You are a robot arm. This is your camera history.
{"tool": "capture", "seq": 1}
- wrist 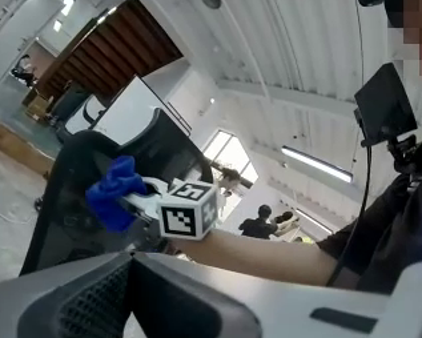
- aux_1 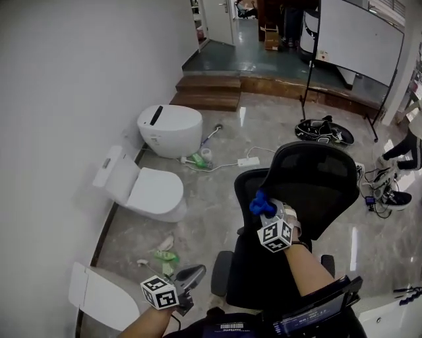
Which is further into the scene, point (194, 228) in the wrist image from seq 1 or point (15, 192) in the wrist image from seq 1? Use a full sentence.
In terms of distance to the camera, between point (194, 228) in the wrist image from seq 1 and point (15, 192) in the wrist image from seq 1 the larger belongs to point (15, 192) in the wrist image from seq 1.

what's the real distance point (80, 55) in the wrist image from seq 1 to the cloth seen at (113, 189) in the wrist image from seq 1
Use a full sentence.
The cloth seen at (113, 189) in the wrist image from seq 1 lies at a distance from point (80, 55) in the wrist image from seq 1 of about 13.0 ft.

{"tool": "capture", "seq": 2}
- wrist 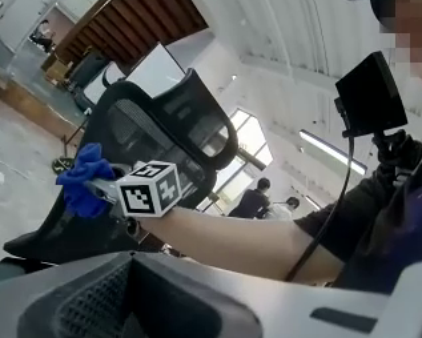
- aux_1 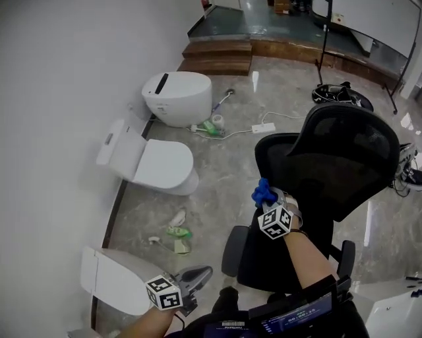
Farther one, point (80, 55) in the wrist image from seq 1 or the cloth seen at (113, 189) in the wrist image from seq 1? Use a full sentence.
Between point (80, 55) in the wrist image from seq 1 and the cloth seen at (113, 189) in the wrist image from seq 1, the greater distance from the camera belongs to point (80, 55) in the wrist image from seq 1.

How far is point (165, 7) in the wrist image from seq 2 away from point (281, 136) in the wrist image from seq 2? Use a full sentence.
Measured in 3D, the distance from point (165, 7) in the wrist image from seq 2 to point (281, 136) in the wrist image from seq 2 is 11.1 ft.

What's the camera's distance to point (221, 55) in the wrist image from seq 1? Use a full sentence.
The camera depth at point (221, 55) in the wrist image from seq 1 is 9.4 ft.

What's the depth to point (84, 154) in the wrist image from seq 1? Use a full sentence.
Seen from the camera, point (84, 154) in the wrist image from seq 1 lies at a depth of 1.2 ft.

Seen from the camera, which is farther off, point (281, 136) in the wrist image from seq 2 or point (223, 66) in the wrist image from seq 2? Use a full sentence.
Between point (281, 136) in the wrist image from seq 2 and point (223, 66) in the wrist image from seq 2, the one lying at greater depth is point (281, 136) in the wrist image from seq 2.

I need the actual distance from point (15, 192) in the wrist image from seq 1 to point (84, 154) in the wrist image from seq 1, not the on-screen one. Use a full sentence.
The estimated distance from point (84, 154) in the wrist image from seq 1 to point (15, 192) in the wrist image from seq 1 is 5.5 ft.

